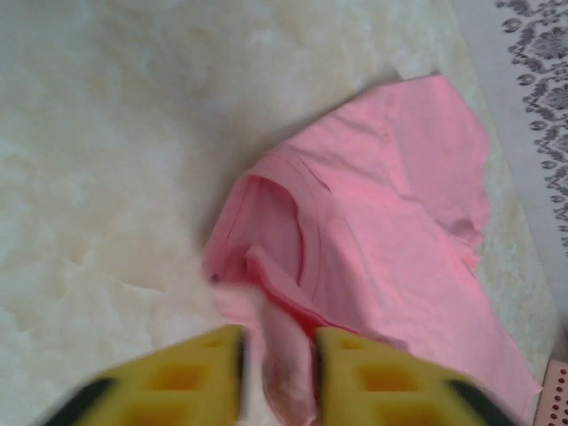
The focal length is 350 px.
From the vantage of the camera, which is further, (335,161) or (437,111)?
(437,111)

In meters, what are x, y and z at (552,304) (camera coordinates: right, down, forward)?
(0.470, 0.152, 0.592)

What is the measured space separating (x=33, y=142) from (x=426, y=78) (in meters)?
0.30

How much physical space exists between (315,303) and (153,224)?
122 millimetres

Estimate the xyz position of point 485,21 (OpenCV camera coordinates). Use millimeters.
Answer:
(197, -185, 328)

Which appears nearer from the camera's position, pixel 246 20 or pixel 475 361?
pixel 246 20

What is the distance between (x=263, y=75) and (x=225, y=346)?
6.84 inches

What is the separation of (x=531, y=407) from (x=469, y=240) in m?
0.39

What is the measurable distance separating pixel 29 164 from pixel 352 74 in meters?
0.21

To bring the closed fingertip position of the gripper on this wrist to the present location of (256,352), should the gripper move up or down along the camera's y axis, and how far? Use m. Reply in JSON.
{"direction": "down", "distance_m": 0.048}

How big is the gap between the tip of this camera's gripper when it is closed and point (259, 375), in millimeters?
145

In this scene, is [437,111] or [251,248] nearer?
[251,248]

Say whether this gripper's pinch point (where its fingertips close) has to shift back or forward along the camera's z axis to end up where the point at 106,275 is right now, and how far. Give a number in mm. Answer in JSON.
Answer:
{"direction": "forward", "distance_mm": 71}

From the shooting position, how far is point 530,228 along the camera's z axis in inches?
19.64

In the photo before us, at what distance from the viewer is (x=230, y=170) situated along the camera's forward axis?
201mm

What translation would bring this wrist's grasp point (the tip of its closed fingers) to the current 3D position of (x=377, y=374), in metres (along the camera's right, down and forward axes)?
(0.020, -0.002, -0.022)

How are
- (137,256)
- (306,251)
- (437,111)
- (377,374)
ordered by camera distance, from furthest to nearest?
(437,111) → (306,251) → (137,256) → (377,374)

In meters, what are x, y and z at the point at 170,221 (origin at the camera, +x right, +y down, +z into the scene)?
(-0.056, 0.003, 0.181)

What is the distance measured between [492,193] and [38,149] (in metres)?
0.45

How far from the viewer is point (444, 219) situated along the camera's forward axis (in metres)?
0.35

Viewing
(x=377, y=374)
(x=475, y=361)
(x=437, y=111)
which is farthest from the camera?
(x=475, y=361)

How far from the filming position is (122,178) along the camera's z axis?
6.52 inches

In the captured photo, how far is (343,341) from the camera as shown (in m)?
0.08

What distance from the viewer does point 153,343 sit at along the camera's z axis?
0.18 meters

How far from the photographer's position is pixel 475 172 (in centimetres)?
38.4

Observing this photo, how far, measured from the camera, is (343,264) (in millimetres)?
253

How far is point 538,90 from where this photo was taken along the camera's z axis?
35.1 cm
